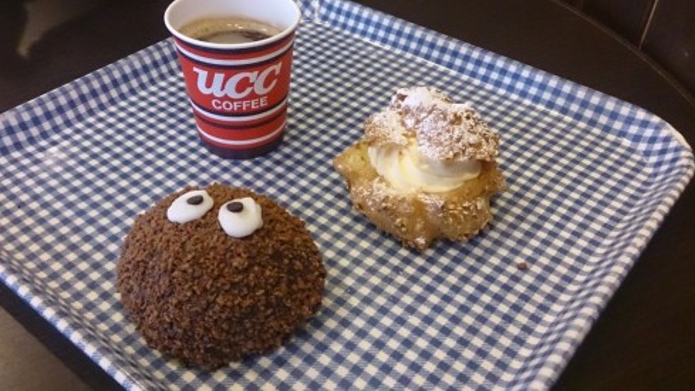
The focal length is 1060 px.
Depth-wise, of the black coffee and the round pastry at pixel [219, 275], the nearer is the round pastry.
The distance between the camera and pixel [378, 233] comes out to 52.0 cm.
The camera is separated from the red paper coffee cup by 52.4 cm.
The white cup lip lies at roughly 51.6 cm from the camera.
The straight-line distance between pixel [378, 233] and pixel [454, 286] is 5.0 cm.
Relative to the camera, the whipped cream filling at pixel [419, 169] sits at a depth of 51.5 cm.
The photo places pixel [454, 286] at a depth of 49.1 cm.
